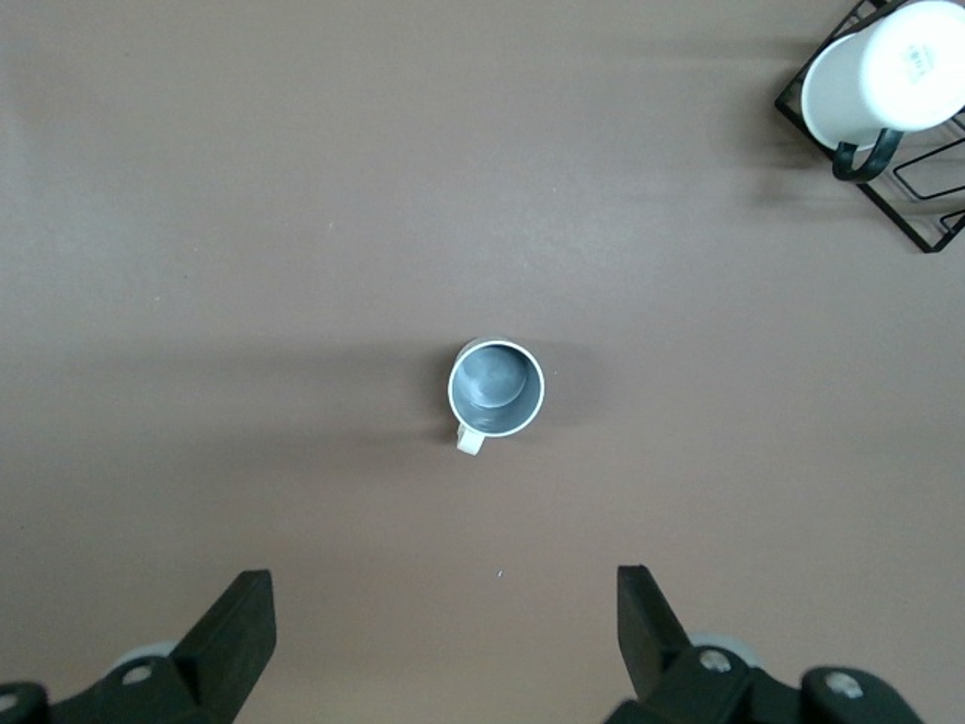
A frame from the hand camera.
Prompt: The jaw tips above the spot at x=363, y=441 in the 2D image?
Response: no

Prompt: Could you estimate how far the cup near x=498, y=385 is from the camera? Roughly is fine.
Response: 23 in

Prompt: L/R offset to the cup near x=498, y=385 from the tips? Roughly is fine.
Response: 1 in right

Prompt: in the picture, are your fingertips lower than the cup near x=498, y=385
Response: yes

